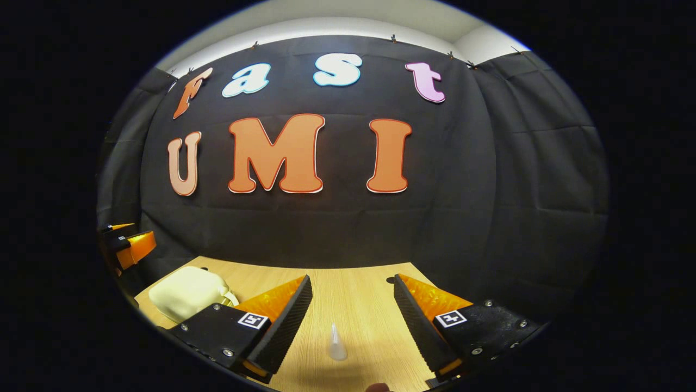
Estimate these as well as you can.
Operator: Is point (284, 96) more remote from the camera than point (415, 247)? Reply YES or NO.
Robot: NO
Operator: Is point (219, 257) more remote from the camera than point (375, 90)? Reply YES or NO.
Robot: YES
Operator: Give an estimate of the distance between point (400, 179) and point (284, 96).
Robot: About 57.2 cm
